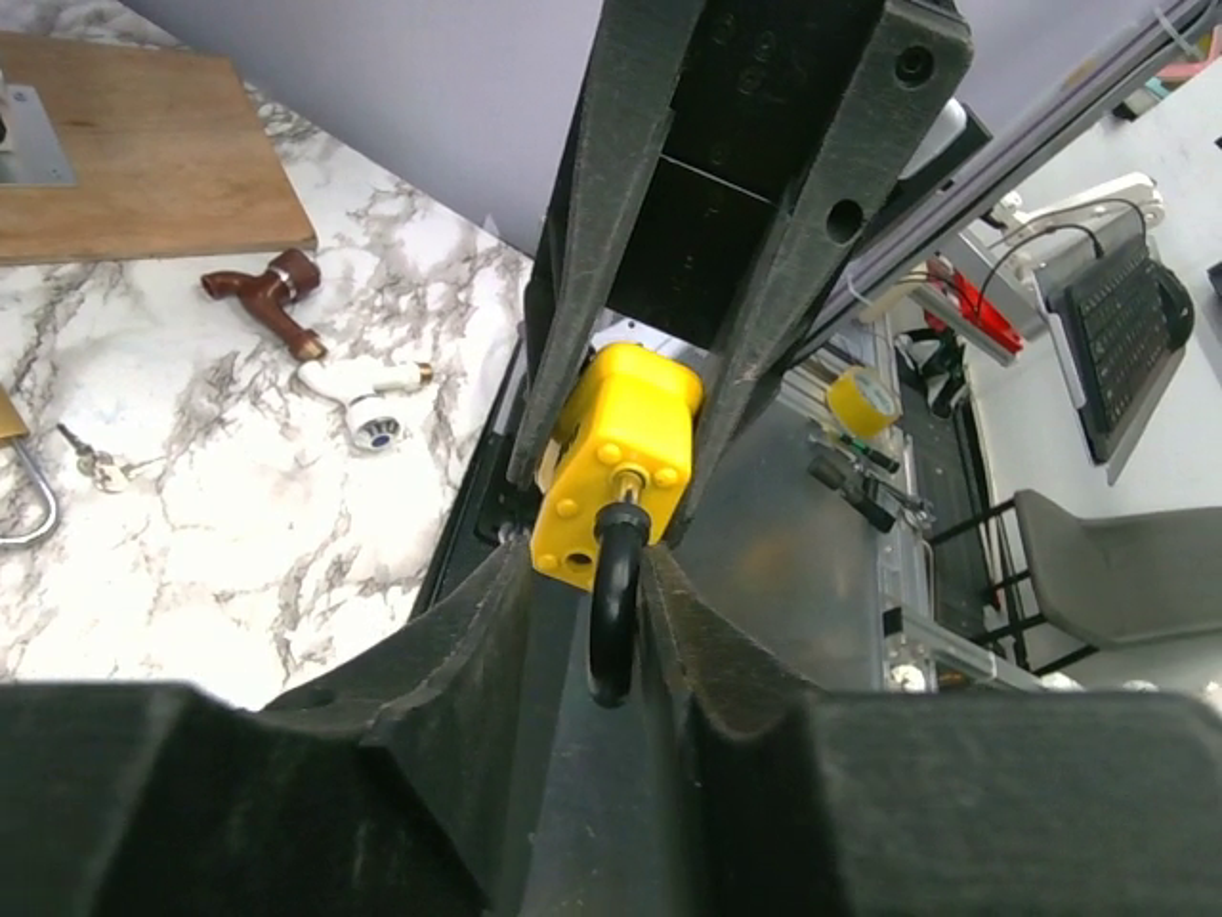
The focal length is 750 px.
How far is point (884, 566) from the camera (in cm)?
92.7
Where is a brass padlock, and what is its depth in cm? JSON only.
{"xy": [14, 430], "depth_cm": 47.5}
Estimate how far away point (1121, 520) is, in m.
2.183
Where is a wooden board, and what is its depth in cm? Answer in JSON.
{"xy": [180, 172], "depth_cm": 62.8}
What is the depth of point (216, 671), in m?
0.484
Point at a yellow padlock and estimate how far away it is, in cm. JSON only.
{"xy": [625, 421], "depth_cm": 15.1}
